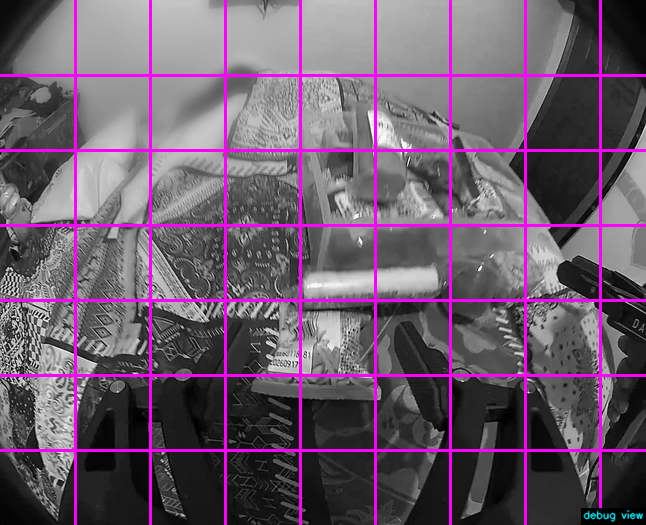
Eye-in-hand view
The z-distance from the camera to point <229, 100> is 34.3 cm.
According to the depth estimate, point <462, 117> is 129.5 cm from the camera.
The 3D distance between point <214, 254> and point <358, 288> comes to 13.0 cm.
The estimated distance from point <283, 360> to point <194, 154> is 26.3 cm.
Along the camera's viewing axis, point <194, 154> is 25.3 cm out.
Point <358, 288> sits 14.8 cm from the camera.
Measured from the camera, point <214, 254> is 20.3 cm away.
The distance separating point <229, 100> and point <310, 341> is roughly 41.8 cm.
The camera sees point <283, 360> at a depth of 11.7 cm.
